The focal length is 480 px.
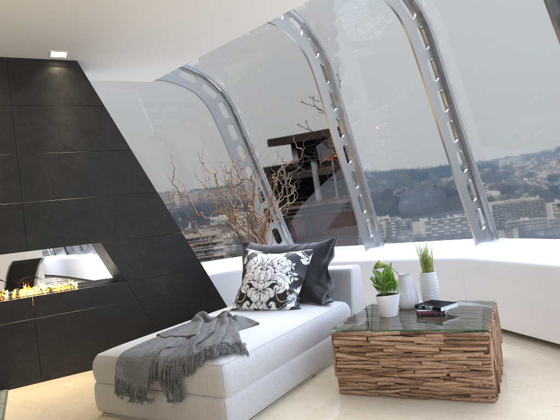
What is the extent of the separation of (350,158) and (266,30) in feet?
5.40

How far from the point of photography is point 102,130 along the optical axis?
184 inches

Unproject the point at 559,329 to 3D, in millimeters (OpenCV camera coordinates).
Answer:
(1998, 854, 3465)

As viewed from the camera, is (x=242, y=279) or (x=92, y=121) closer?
(x=242, y=279)

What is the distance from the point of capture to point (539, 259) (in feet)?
12.0

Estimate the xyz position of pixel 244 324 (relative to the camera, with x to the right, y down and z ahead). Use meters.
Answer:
(-0.26, 0.82, 3.48)

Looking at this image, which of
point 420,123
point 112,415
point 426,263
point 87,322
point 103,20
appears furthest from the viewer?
point 420,123

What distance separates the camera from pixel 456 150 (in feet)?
14.9

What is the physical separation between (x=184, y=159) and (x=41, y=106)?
1.88m

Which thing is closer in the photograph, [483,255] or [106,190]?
[483,255]

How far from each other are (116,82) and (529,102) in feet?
14.3

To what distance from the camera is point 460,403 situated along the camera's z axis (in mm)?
2805

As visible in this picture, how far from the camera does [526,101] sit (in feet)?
12.4

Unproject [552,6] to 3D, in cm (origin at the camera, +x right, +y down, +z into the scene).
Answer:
(165, -124, 294)

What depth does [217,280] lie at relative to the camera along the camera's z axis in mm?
5728

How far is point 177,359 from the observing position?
112 inches

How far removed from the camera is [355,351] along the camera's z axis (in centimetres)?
310

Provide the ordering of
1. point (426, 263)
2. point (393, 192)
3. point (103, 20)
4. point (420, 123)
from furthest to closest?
point (393, 192)
point (420, 123)
point (103, 20)
point (426, 263)

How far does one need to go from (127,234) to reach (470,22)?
11.8 ft

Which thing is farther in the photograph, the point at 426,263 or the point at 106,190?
the point at 106,190

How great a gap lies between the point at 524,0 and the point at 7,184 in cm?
439

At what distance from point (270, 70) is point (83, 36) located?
221 centimetres

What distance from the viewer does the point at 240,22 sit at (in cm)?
418
